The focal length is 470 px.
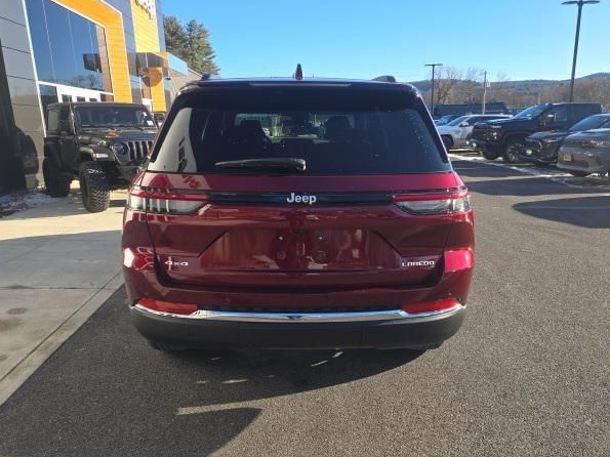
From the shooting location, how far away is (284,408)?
110 inches

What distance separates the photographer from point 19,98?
11.1 meters

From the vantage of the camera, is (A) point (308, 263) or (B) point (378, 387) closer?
(A) point (308, 263)

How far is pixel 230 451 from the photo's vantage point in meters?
2.44

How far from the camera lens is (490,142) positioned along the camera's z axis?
1720 centimetres

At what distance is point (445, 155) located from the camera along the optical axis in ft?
8.66

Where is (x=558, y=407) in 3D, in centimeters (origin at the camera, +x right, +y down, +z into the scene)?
(147, 104, 276)

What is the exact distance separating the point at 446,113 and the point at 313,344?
166 ft

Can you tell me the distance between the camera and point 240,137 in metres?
2.63

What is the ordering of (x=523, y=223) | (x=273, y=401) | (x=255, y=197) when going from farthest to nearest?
(x=523, y=223)
(x=273, y=401)
(x=255, y=197)

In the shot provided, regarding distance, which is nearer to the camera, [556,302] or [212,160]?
[212,160]

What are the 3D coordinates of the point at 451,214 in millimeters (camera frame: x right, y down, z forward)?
(749, -71, 2422)

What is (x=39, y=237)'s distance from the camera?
267 inches

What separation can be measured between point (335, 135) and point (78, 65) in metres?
17.1

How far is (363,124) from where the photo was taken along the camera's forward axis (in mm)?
2643

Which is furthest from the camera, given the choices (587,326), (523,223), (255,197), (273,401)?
(523,223)

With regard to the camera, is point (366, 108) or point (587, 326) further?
point (587, 326)

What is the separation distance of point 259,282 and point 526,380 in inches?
75.5

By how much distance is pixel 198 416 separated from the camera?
2724mm

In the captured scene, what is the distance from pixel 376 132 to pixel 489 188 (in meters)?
9.90

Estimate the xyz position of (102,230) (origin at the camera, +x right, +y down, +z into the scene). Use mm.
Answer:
(-3103, 23, 7224)

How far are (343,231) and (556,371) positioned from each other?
6.33ft

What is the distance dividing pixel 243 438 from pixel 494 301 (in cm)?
279
